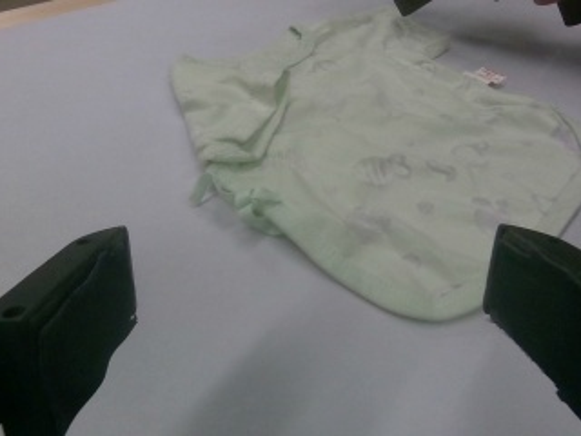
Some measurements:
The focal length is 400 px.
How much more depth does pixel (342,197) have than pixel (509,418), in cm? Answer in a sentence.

Depth-wise, pixel (342,197) exceeds pixel (509,418) by 6.5cm.

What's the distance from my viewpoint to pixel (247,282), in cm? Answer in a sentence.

The camera is separated from pixel (247,282) by 17.1cm.

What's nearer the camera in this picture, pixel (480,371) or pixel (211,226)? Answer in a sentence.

For pixel (480,371) versus pixel (211,226), closer to the camera is pixel (480,371).

